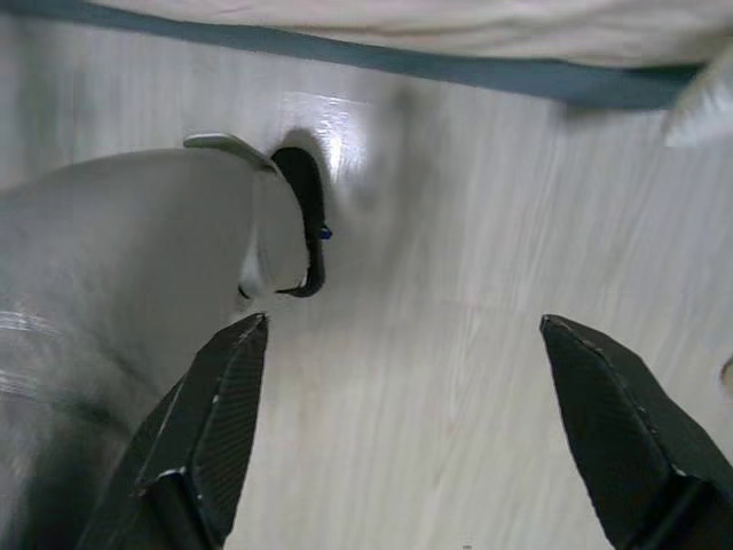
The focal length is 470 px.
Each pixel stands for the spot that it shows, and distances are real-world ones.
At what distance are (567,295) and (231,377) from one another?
647 millimetres

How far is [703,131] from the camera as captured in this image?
0.302 metres

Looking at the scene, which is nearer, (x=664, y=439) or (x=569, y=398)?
(x=664, y=439)

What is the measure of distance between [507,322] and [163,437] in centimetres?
64.9

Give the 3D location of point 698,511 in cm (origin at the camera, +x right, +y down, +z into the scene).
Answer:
(4.9, 3.6, 6.8)

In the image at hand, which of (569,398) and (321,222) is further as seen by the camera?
(321,222)

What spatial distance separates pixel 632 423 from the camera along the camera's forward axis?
77mm

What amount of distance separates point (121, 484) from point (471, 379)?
0.671m

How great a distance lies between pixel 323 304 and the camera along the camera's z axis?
25.95 inches

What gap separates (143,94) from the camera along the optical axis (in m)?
0.585

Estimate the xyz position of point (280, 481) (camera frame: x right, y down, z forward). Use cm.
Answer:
(-13.9, 33.6, 72.0)

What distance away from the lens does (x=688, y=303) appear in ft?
2.170

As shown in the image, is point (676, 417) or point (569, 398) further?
point (569, 398)

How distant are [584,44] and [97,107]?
22.32 inches

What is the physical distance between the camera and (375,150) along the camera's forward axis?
606mm

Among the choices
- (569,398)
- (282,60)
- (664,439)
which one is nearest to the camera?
(664,439)

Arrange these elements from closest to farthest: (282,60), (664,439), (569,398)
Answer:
(664,439) < (569,398) < (282,60)

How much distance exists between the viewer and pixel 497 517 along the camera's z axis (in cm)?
74.0

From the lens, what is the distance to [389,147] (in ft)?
1.989

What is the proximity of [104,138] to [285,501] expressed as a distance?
23.27 inches

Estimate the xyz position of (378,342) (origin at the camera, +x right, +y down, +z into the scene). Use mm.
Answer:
(14, 109, 676)

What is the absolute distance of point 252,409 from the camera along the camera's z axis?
3.80 inches
